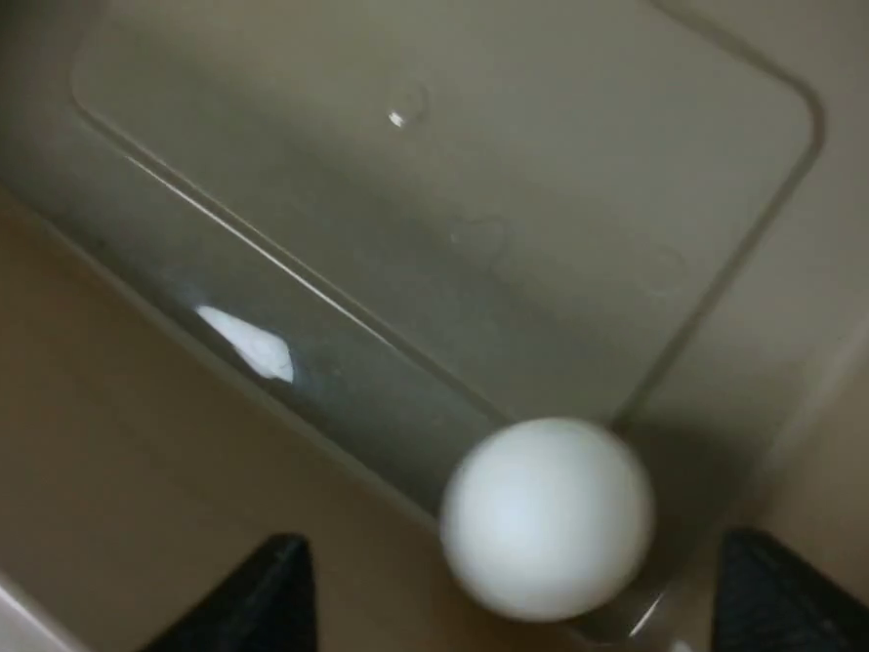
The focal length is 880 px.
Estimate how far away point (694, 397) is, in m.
0.204
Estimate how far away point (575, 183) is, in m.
0.211
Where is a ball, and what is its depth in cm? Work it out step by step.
Location: (547, 506)
Endpoints: (440, 520), (653, 520)
Apparent span = 653 − 440 = 213 px
Actual span ≈ 4.3 cm
Distance = focal length × actual span / apparent span = 880 × 4.3 / 213 = 17.8 cm
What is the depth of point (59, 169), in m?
0.244
